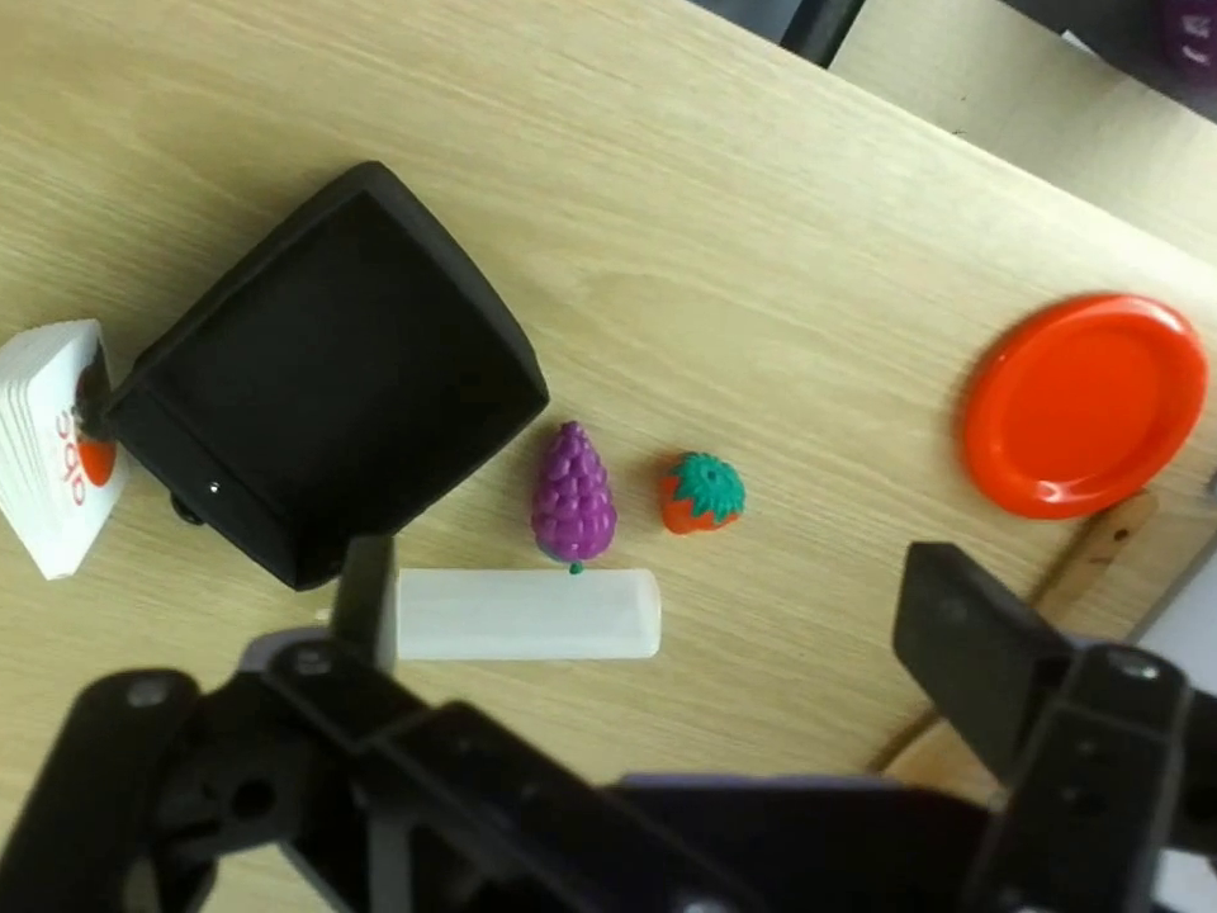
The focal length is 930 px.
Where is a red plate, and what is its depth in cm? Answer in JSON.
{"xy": [1092, 378], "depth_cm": 52.1}
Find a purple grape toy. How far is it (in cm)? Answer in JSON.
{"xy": [573, 509], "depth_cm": 49.1}
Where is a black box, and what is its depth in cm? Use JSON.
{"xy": [331, 391], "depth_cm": 48.9}
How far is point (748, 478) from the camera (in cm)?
53.4
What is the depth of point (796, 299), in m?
0.491
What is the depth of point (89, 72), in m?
0.416
